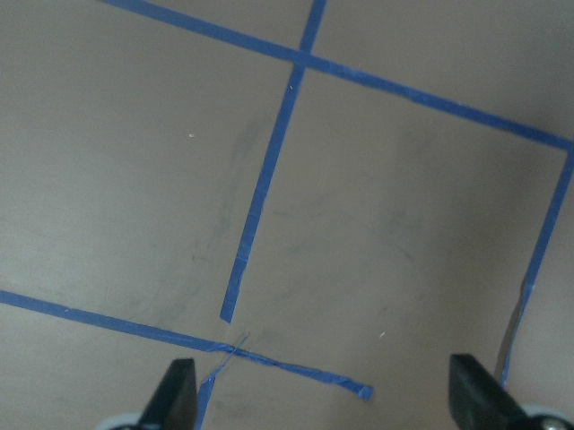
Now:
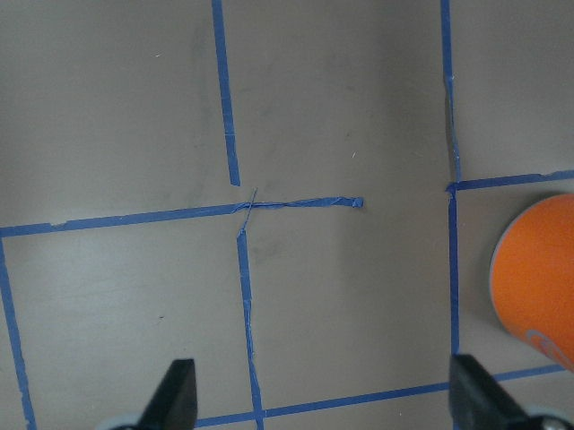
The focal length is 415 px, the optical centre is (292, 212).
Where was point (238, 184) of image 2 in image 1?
[228, 320]
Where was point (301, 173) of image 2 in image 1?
[310, 334]
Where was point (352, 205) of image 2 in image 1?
[357, 393]
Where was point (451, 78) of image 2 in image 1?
[531, 287]
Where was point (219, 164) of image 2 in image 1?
[214, 288]
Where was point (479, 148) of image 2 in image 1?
[532, 378]
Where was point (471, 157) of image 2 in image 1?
[518, 385]
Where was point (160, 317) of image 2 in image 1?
out of view
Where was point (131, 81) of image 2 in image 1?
[146, 153]
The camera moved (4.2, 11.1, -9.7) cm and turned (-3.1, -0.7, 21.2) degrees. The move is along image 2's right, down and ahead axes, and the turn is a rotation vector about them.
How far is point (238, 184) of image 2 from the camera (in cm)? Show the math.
Match in image 1: (228, 320)
Lens distortion: small
Corrected for the turn = (228, 320) rotated by (3.1, 0.7, -21.2) degrees = (273, 311)
Disparity in y = 311 − 184 = 127 px
Pixels from centre = 311 − 212 = 99 px
Depth = (focal length × move down − pixels from centre × move ahead) / disparity = (415 × 11.1 − 99 × (-9.7)) / 127 = (4606.5 − (-960.3)) / 127 = 5566.8 / 127 = 43.8 cm
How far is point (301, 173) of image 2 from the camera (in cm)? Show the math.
Match in image 1: (310, 334)
Lens distortion: small
Corrected for the turn = (310, 334) rotated by (3.1, 0.7, -21.2) degrees = (353, 295)
Disparity in y = 295 − 173 = 122 px
Pixels from centre = 295 − 212 = 83 px
Depth = (focal length × move down − pixels from centre × move ahead) / disparity = (415 × 11.1 − 83 × (-9.7)) / 122 = (4606.5 − (-805.1)) / 122 = 5411.6 / 122 = 44.4 cm
